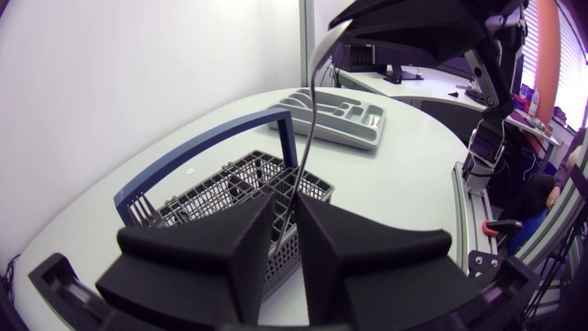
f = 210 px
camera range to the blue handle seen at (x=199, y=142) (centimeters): 16.5
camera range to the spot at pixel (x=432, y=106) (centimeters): 175.1
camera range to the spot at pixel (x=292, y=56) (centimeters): 126.4
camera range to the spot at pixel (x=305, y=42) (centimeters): 93.4
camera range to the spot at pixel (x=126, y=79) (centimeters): 48.8
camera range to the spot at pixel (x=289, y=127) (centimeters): 25.0
